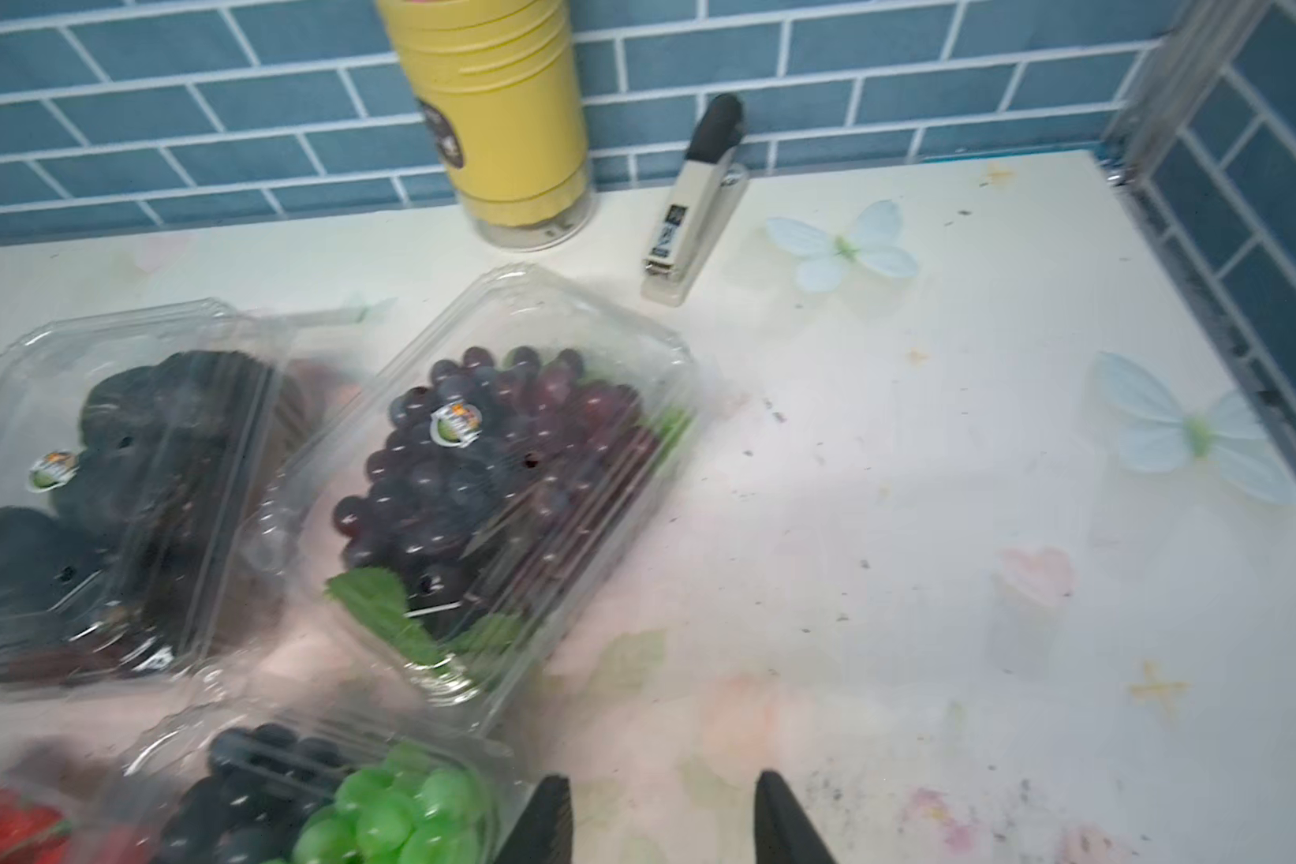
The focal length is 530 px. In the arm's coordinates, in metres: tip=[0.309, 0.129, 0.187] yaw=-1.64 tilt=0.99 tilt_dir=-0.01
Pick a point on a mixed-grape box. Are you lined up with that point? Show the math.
Mixed-grape box: at (340, 835)
Where the gripper would land if it went straight down: (688, 813)
Offset right in the picture ~ -0.121 m
Offset up in the picture ~ -0.008 m
Picture right, in the arm's axes = (cos(yaw), sin(yaw)) = (cos(-1.64), sin(-1.64)) = (-0.069, -0.998)
Picture up, in the arm's axes = (-sin(yaw), cos(yaw)) = (0.998, -0.069)
Move = offset right * picture right + offset up * picture up = -0.121 * (-0.069, -0.998) + (-0.008) * (0.998, -0.069) = (0.000, 0.121) m
Goal = tip + move = (0.309, 0.129) + (0.000, 0.121) = (0.309, 0.250) m
Length of the move = sqrt(0.000**2 + 0.121**2) = 0.121 m
Lined up (within 0.02 m)? 0.121 >= 0.02, so no
